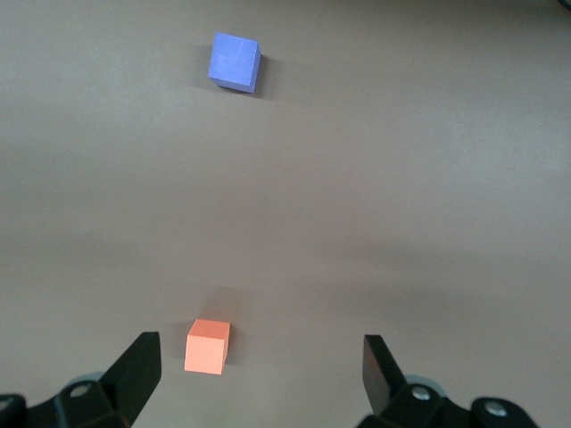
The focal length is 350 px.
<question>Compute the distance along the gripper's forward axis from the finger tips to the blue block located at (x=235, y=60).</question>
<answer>343 mm</answer>
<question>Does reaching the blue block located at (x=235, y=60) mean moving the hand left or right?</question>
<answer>left</answer>
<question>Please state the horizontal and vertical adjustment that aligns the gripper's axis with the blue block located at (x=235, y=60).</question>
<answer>left: 59 mm, up: 237 mm</answer>
